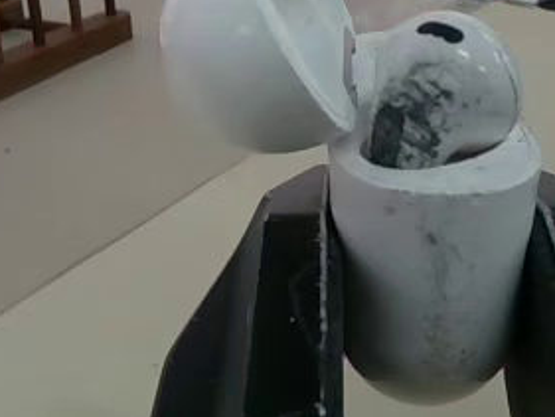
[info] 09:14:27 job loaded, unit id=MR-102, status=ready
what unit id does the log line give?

the unit id is MR-102.

At what distance from the camera does the seated earbud at [439, 83] appear? In cm, please. Answer in JSON.

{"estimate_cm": 7.1}

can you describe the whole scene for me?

a scuffed white case with its rounded lid flipped open is held between dark gripper fingers, and a white earbud with dark marks is in its opening. behind it is a plain pale surface with a seam running across it. part of something brown and wooden-looking with upright bars shows in the top left corner.

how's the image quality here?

a bit soft and grainy

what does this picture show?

a black gripper is holding an open, smudged white earbud case with a white earbud sitting in it.

For the point at [364, 147] and the point at [58, 323], whose distance to the camera is larger? Answer in JSON.

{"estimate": "point at [58, 323]"}

What's the z-distance of the point at [192, 66] from the camera? In cm, please. Answer in JSON.

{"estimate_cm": 7.0}

